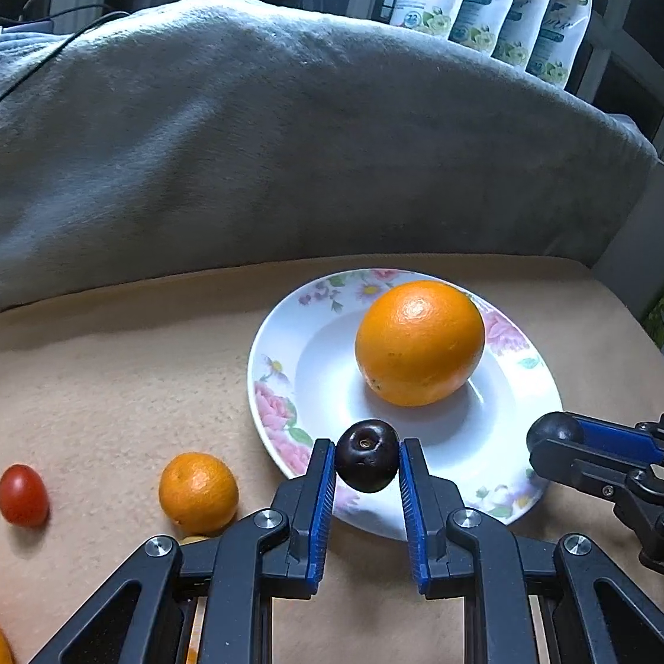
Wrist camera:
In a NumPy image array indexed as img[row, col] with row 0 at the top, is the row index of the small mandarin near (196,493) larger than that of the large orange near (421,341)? yes
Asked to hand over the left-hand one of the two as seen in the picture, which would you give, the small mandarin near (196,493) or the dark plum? the small mandarin
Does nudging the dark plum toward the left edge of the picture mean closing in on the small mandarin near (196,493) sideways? yes
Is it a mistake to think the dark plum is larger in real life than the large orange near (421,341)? yes
